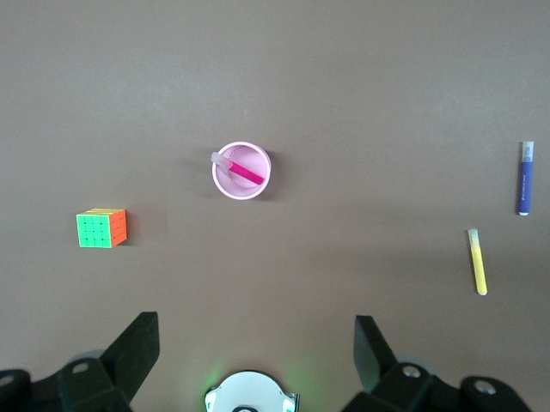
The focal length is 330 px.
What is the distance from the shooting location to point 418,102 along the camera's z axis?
1.889 feet

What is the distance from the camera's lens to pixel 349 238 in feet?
2.06

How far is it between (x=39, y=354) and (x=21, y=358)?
1.71 inches

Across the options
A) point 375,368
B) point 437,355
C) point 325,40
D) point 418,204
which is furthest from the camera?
point 437,355

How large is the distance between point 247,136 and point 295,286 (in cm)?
30.0

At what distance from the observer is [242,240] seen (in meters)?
0.64

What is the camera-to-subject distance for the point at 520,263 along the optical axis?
62.2 cm

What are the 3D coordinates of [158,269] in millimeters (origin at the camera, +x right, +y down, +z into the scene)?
(-235, 119, 657)

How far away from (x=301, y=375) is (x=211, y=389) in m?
0.19

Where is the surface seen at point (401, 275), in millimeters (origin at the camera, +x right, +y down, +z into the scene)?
(239, 126, 638)

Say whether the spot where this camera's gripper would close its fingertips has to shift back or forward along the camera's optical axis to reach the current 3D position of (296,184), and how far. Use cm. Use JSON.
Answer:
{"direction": "forward", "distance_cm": 44.9}

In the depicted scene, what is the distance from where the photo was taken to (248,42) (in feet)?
1.86

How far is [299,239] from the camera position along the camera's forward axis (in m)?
0.63

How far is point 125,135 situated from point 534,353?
895 millimetres

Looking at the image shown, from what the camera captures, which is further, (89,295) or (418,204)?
(89,295)

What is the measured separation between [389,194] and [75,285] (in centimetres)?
64.5

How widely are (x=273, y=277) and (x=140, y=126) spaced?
376 mm

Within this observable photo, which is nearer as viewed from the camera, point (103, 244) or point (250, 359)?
point (103, 244)

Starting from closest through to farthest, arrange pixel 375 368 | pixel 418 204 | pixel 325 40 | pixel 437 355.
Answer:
pixel 375 368 → pixel 325 40 → pixel 418 204 → pixel 437 355

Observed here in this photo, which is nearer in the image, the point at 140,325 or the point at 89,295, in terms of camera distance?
the point at 140,325

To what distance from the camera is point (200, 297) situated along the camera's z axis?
0.66 m

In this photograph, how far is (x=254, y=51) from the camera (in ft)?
1.87

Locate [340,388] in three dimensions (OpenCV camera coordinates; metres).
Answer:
(0.132, 0.373, 0.690)

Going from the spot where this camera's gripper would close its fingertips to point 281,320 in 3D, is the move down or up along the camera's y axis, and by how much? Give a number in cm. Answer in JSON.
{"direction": "down", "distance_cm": 16.0}

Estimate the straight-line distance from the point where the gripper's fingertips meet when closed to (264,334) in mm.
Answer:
544

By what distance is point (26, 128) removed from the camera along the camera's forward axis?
2.012 feet

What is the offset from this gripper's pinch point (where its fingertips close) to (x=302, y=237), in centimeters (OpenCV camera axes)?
(5.7, -1.0, 46.7)
